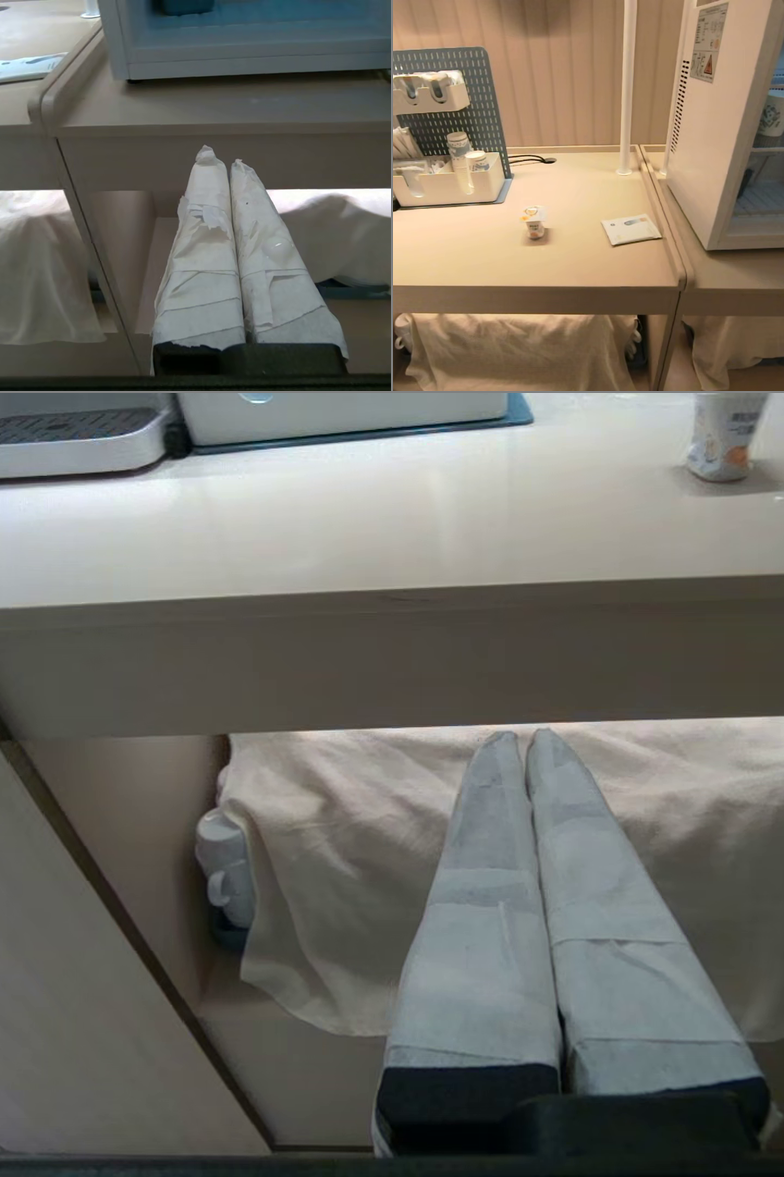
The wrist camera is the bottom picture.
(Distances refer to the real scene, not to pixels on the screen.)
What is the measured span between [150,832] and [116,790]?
70 millimetres

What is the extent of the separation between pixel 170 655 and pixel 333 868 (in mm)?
346

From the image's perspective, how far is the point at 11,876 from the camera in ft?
2.033

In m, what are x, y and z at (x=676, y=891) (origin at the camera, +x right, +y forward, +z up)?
(0.287, 0.685, -0.108)

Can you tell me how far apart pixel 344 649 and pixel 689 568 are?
206mm

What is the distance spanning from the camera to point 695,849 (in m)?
0.669

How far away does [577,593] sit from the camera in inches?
15.45

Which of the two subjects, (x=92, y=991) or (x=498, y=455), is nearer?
(x=498, y=455)

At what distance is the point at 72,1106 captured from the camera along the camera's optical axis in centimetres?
96.5

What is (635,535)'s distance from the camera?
0.421 metres

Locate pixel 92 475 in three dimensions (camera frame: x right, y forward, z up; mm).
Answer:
(-251, 626, 262)

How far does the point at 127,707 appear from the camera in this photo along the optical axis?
49.6cm

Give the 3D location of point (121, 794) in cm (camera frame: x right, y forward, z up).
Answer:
(-23.7, 65.4, -0.8)

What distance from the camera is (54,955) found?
2.301ft

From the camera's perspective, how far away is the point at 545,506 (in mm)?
470

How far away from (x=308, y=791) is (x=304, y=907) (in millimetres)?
124

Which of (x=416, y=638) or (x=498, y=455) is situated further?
(x=498, y=455)

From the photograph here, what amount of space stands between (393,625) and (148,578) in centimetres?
15.9

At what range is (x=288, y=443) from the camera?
24.85 inches

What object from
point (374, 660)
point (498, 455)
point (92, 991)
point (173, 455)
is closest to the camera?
point (374, 660)

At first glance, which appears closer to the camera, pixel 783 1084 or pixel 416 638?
pixel 416 638

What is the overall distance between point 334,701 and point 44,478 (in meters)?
0.365

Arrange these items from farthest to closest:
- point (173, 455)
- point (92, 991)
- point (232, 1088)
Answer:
point (232, 1088)
point (92, 991)
point (173, 455)
